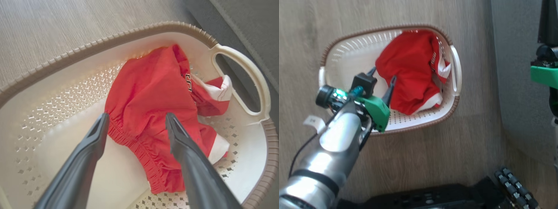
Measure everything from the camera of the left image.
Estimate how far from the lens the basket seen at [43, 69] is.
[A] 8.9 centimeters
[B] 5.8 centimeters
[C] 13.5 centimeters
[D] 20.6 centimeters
[C] 13.5 centimeters
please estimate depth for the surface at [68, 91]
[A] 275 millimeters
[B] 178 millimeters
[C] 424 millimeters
[B] 178 millimeters
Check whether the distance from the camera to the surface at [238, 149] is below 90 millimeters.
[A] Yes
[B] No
[B] No
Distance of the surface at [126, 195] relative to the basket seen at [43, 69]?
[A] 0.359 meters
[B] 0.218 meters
[B] 0.218 meters
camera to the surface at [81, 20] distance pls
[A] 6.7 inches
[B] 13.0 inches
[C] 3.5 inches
[B] 13.0 inches
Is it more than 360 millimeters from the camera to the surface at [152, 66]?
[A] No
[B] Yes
[A] No
